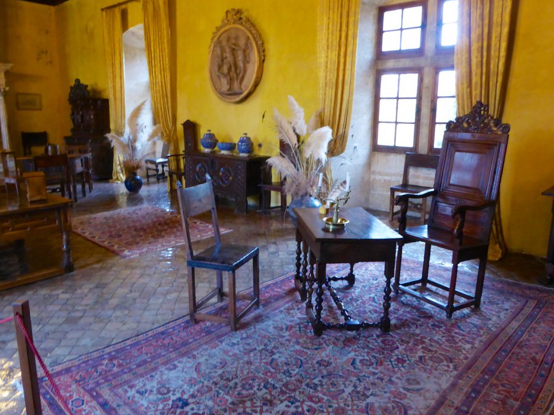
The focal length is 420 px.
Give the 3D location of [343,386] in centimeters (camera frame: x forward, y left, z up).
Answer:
(225, -36, -96)

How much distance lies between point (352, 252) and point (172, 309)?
4.68ft

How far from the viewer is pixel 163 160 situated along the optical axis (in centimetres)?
876

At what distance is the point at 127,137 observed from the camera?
8546mm

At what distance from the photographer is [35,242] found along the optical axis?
15.5 feet

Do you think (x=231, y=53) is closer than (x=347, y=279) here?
No

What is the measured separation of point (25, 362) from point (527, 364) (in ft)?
8.49

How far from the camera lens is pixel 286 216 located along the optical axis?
19.1 feet

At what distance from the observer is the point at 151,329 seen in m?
2.80

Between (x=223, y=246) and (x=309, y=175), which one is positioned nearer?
(x=223, y=246)

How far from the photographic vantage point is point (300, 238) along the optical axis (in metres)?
3.38

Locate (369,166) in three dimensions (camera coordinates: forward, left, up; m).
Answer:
(6.38, -1.40, 0.62)

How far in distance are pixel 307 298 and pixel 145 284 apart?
1388 millimetres

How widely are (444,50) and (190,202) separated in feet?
14.0

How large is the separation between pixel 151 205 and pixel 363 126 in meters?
3.45

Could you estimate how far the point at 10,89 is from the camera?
32.4 ft

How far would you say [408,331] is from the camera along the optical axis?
2830 mm

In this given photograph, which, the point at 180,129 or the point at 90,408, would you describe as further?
the point at 180,129

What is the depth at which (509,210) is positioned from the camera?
14.8ft

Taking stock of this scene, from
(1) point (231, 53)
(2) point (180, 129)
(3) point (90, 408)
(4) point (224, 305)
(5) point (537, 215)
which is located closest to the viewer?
(3) point (90, 408)

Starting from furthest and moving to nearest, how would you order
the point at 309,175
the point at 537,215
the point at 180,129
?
the point at 180,129 → the point at 309,175 → the point at 537,215

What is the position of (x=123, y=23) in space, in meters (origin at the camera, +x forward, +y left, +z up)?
(8.53, 3.16, 3.77)

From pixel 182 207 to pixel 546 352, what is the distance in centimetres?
244
